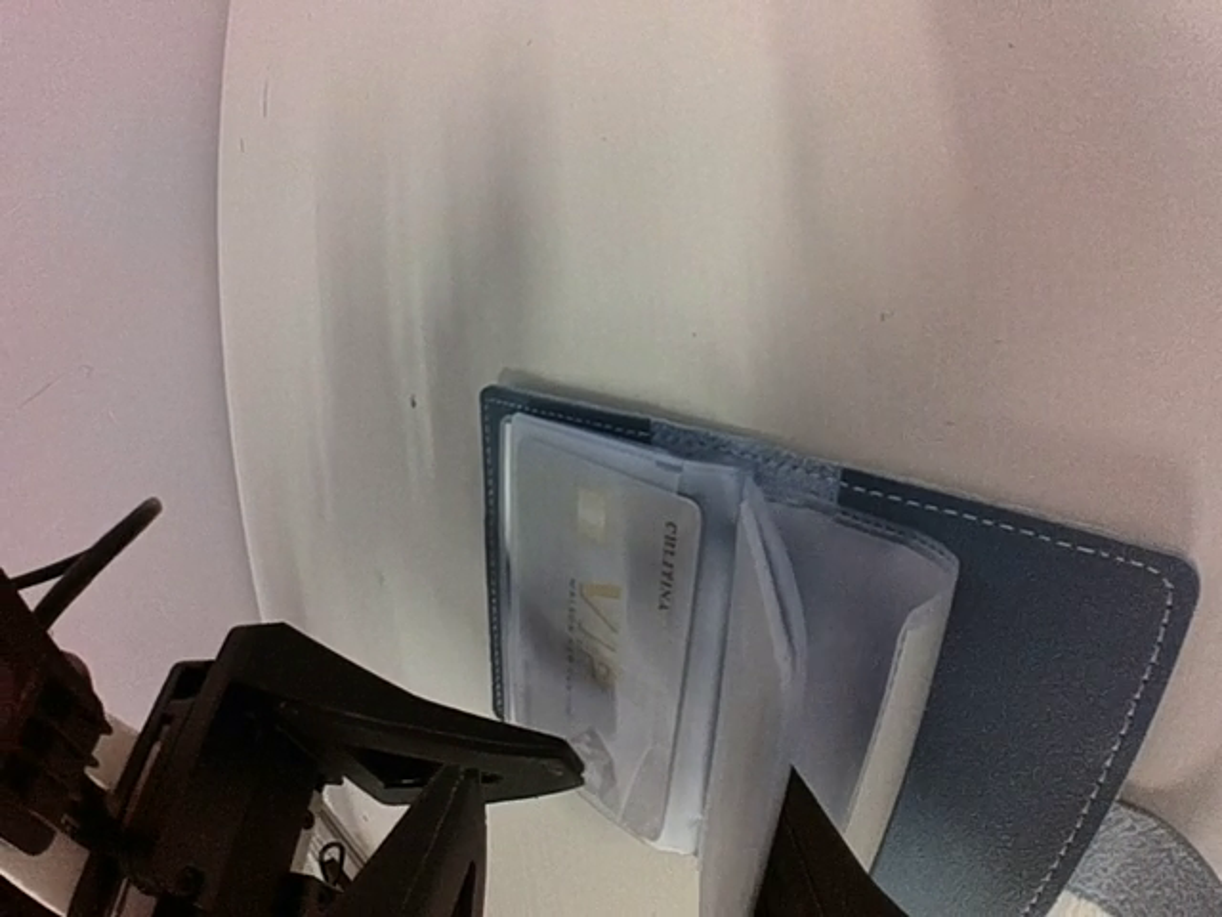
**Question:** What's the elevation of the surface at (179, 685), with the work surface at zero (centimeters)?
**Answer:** ~10 cm

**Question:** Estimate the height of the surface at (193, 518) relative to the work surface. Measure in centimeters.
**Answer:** ~4 cm

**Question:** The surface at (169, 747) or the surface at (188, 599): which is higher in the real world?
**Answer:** the surface at (169, 747)

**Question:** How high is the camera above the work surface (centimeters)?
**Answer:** ~10 cm

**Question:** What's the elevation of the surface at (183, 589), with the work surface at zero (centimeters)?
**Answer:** ~6 cm

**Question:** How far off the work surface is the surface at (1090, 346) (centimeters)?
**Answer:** ~0 cm

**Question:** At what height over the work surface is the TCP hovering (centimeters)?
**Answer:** ~5 cm

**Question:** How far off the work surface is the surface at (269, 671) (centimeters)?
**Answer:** ~7 cm

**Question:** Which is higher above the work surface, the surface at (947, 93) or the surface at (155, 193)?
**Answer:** the surface at (155, 193)

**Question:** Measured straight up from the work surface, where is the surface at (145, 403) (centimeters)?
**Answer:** ~7 cm

